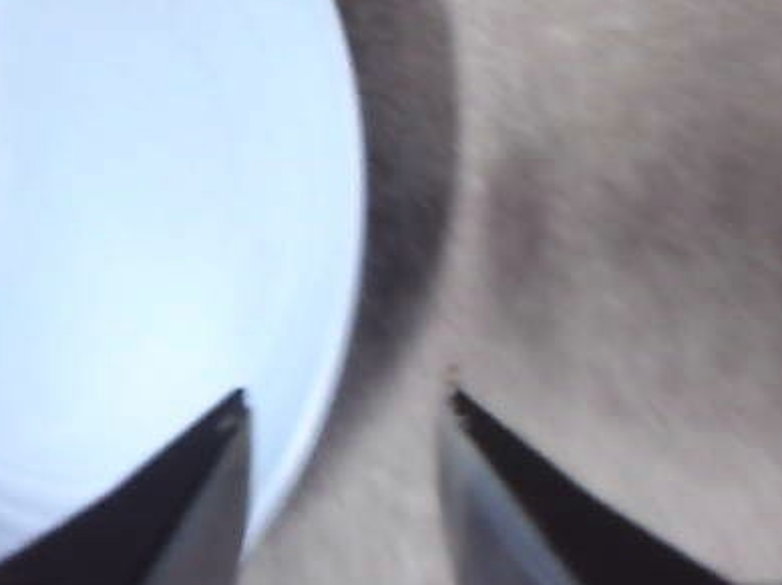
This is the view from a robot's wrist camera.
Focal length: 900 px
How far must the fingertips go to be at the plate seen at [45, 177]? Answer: 135 mm
